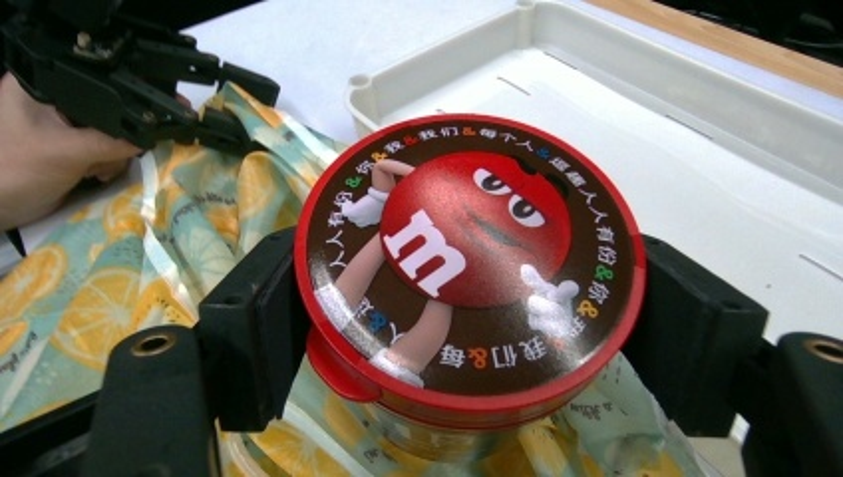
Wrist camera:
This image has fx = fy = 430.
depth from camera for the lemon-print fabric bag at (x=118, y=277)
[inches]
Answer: 7.3 in.
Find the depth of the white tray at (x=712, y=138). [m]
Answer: 0.290 m.
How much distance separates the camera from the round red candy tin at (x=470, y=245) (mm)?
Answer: 82 mm.
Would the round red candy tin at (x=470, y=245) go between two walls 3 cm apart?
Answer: Nope.
